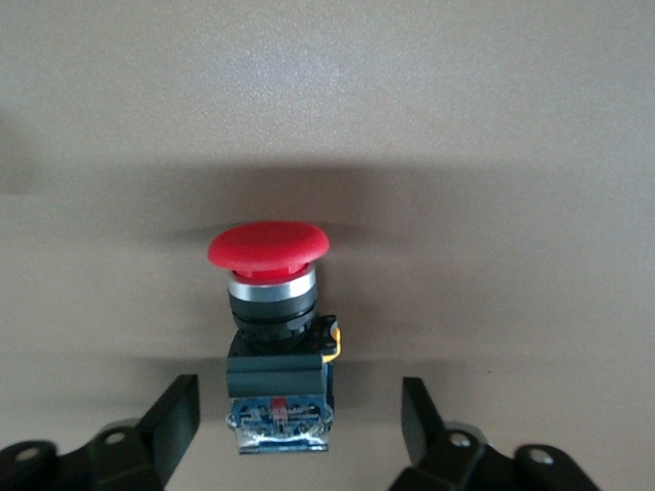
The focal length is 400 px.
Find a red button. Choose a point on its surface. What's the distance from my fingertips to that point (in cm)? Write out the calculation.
Where the fingertips would meet: at (304, 391), depth ≈ 16.4 cm
Red button: at (260, 250), depth ≈ 12.2 cm
Forward = object depth − fingertip depth = 12.2 − 16.4 = -4.2 cm
Right of the fingertips ≈ -1.1 cm
Down from the fingertips ≈ -5.9 cm
Straight-line distance = √(forward² + right² + down²) = √((-4.2)² + (-1.1)² + (-5.9)²) = 7.3 cm
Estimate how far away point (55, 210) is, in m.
0.14
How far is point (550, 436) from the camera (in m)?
0.17
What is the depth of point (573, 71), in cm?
13.2
